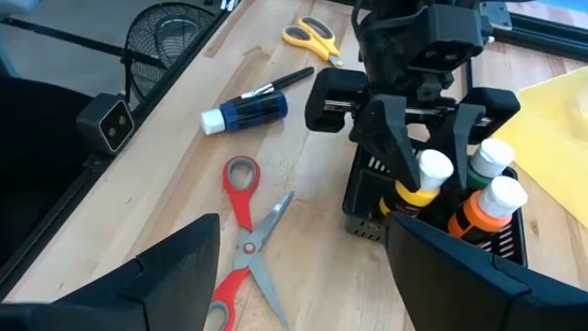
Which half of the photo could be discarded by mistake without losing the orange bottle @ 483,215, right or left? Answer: left
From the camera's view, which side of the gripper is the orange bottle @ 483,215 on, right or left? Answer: right
